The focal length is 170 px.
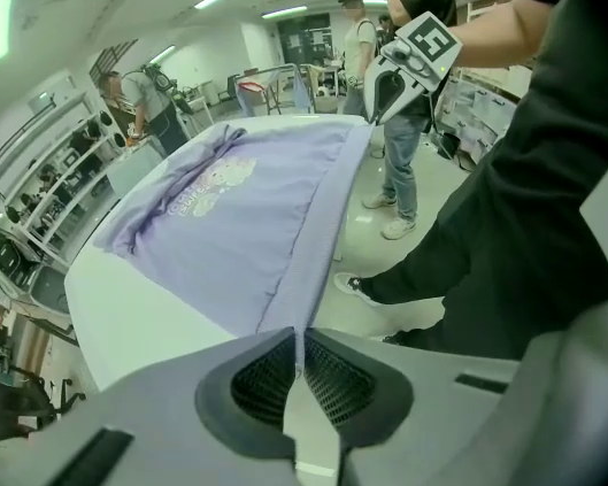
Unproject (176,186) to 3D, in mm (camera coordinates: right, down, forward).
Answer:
(-272, -122, 309)

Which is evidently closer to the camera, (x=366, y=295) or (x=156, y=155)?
(x=366, y=295)

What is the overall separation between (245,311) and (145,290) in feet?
0.54

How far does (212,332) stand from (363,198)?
140.3 centimetres

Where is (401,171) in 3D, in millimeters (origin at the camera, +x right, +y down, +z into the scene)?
(593, -430, 936)

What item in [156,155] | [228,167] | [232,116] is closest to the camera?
[228,167]

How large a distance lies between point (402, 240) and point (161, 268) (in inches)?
50.43

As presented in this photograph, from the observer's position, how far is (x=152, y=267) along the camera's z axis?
0.21 meters

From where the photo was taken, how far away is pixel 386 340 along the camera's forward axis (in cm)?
71.1

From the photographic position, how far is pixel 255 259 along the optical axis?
0.20 meters

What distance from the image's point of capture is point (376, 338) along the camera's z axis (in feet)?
2.52

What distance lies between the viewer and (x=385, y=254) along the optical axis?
1076mm

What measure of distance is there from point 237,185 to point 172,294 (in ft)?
0.67

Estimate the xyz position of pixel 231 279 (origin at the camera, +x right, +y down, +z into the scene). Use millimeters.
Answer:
(-82, 42, 185)

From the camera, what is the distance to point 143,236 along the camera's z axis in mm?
250

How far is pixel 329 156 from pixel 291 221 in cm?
16.0

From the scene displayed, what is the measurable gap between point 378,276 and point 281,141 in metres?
0.67

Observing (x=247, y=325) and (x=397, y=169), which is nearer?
(x=247, y=325)

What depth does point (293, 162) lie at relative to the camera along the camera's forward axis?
295mm

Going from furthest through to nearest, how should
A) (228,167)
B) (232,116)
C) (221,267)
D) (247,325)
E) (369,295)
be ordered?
1. (232,116)
2. (369,295)
3. (228,167)
4. (221,267)
5. (247,325)

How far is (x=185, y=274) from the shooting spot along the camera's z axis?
0.20 metres

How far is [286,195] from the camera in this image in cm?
24.7
